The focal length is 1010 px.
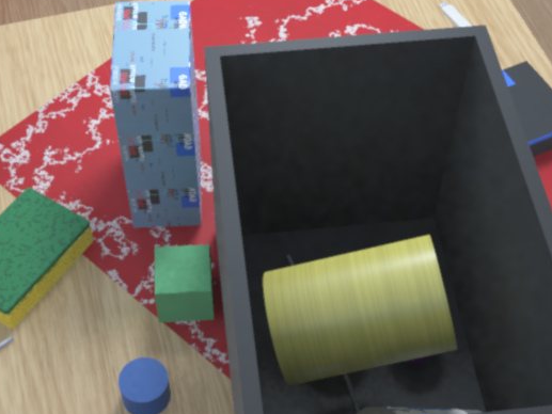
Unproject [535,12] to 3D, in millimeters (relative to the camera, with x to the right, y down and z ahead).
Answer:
(538, -404, 2094)

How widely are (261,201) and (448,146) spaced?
158 mm

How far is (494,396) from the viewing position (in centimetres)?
74.5

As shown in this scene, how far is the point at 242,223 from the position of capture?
0.85 m

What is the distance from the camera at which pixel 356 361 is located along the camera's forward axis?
25.79 inches

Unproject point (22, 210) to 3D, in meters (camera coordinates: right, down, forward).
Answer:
(-0.213, 0.003, 0.850)

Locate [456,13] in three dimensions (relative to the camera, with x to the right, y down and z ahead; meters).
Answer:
(0.185, -0.199, 1.036)

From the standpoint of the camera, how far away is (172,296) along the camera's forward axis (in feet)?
2.59

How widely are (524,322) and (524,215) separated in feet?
0.24

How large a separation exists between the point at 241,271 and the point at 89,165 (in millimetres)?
369

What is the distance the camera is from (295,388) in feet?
2.57

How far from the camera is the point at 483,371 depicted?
77.1cm

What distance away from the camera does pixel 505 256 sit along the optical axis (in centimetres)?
68.7

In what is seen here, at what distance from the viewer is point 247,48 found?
0.70 metres

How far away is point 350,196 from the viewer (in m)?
0.84
